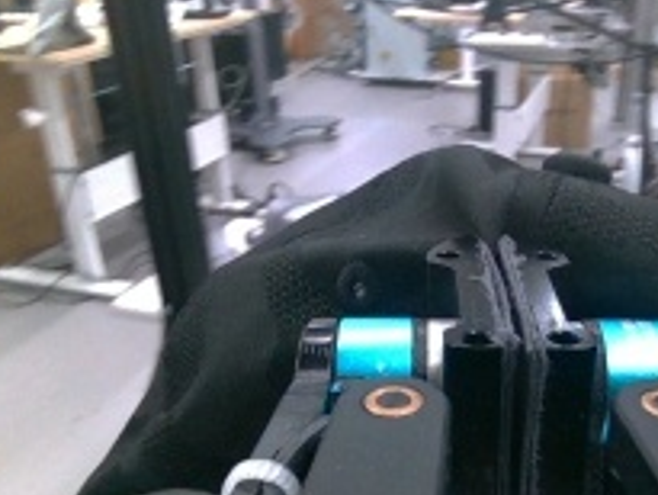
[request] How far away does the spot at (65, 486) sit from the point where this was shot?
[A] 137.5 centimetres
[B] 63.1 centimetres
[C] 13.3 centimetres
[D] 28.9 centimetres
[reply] A
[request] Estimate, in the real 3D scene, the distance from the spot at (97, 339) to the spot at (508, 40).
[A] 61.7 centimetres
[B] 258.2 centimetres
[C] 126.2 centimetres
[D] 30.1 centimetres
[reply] C
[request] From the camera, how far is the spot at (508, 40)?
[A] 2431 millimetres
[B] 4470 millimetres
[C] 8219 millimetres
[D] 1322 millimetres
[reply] D
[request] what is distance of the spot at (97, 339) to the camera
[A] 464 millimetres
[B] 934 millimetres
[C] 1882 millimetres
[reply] C
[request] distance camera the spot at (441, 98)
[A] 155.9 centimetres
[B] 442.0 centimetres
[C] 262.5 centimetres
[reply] B
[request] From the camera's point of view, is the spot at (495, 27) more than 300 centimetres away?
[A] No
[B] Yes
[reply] A
